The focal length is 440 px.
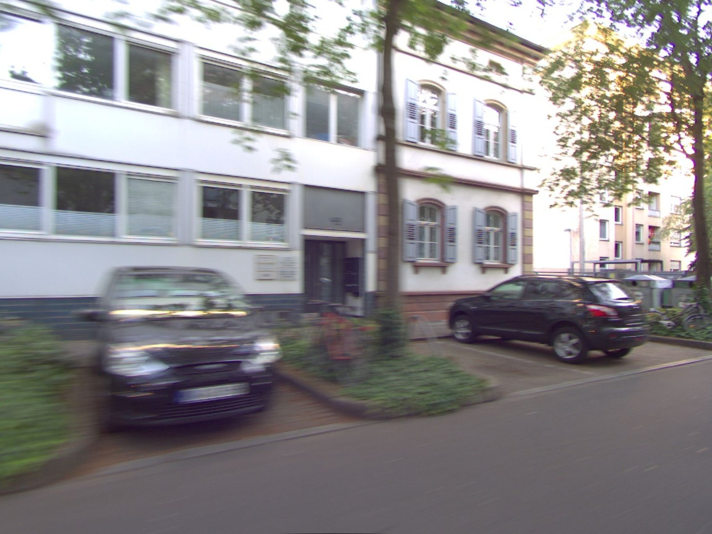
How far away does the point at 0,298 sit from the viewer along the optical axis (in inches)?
322

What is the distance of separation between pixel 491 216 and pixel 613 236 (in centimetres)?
2574

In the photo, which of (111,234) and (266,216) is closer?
(111,234)

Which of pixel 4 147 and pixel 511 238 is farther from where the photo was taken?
pixel 511 238

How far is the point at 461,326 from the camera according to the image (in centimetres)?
1052

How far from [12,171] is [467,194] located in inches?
526

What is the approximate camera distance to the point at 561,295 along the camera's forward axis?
8576 mm

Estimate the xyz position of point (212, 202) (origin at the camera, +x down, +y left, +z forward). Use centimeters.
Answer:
(-220, 509, 1538)

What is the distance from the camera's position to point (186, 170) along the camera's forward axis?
1008 cm

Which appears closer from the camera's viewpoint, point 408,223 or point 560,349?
point 560,349

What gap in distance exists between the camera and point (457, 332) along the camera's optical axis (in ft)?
35.0

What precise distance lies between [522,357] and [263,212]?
27.2 ft

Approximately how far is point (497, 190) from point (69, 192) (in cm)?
1397

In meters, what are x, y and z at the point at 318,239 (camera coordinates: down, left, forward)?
(-0.80, 1.12, 13.13)

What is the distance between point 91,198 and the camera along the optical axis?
1306cm

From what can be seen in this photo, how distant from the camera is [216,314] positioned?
495cm

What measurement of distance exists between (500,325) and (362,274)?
4.50 metres

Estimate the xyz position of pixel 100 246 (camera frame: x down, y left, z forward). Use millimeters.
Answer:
(-421, 5429, 9101)

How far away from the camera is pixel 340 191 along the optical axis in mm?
12470

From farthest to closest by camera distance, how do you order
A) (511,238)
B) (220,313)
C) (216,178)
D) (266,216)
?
(511,238)
(266,216)
(216,178)
(220,313)

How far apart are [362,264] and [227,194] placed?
208 inches

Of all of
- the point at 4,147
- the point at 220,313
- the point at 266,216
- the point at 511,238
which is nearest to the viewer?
the point at 220,313

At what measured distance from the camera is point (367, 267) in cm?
1283
